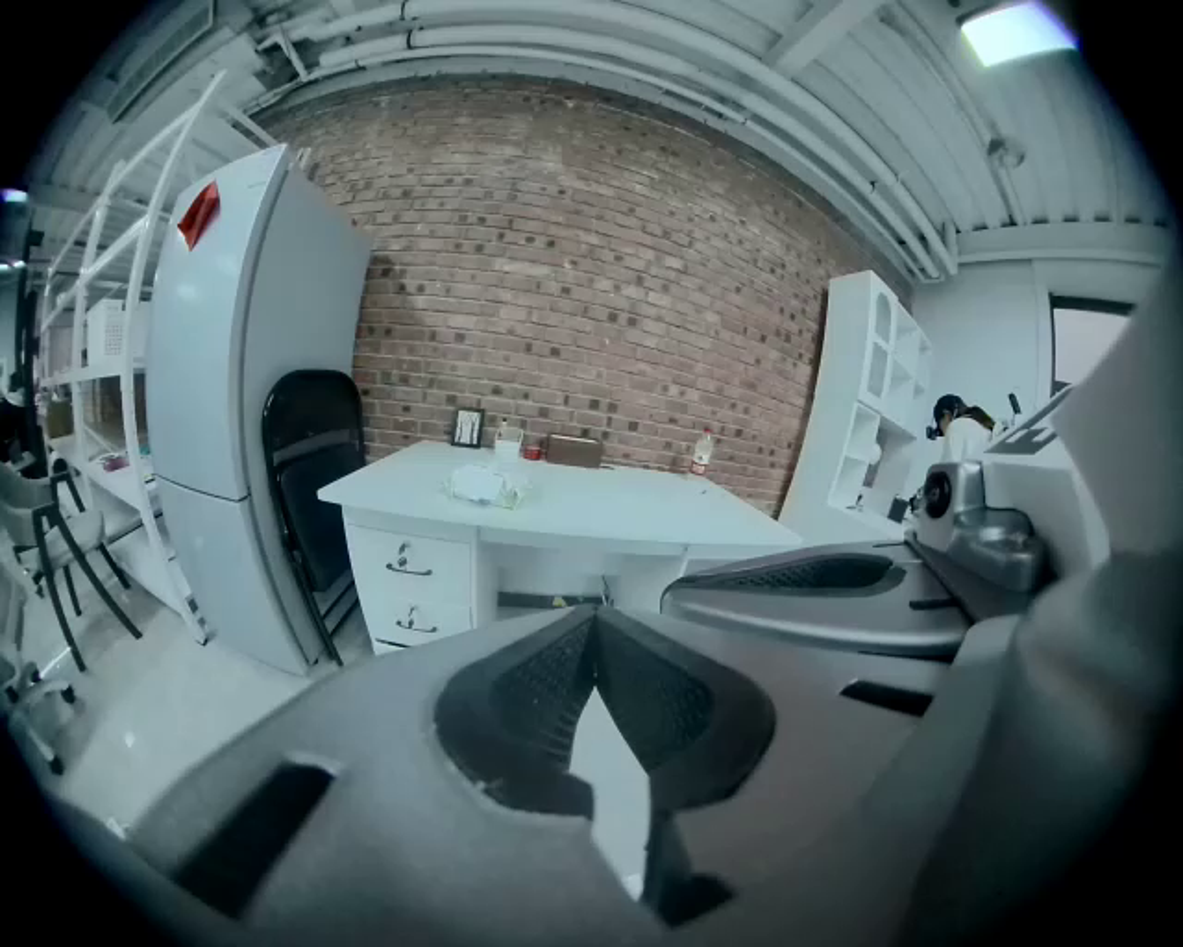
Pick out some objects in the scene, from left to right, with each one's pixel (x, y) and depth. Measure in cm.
- black picture frame: [468, 437], 98.5 cm
- brown box: [561, 450], 96.7 cm
- white bottle: [701, 455], 102.1 cm

